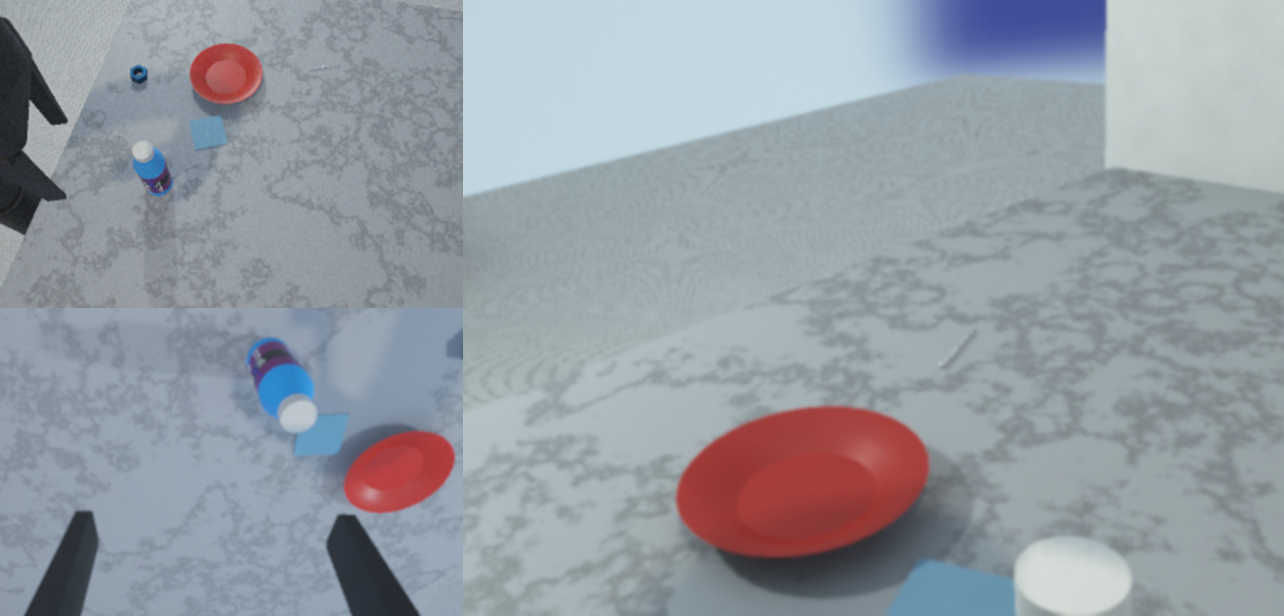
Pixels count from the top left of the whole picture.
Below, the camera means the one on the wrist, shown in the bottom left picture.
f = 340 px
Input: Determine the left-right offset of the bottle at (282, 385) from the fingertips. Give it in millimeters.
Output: right: 73 millimeters
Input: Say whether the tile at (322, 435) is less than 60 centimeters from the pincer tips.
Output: yes
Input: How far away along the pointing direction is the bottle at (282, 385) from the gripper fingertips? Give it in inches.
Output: about 7.9 inches
